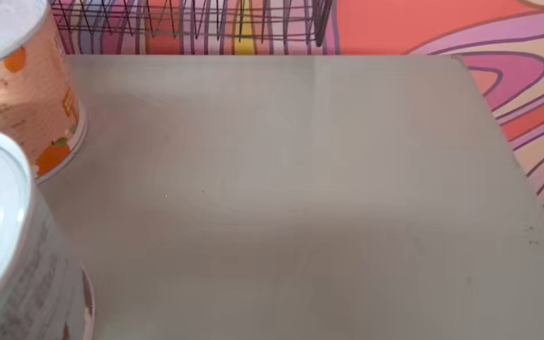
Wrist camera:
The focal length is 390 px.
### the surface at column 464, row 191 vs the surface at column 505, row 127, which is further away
surface at column 505, row 127

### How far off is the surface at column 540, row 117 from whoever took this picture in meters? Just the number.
0.512

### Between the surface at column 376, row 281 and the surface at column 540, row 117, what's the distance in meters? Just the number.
0.456

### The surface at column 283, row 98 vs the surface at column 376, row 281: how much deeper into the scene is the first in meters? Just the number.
0.060

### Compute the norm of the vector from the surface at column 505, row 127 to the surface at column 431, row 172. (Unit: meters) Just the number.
0.396

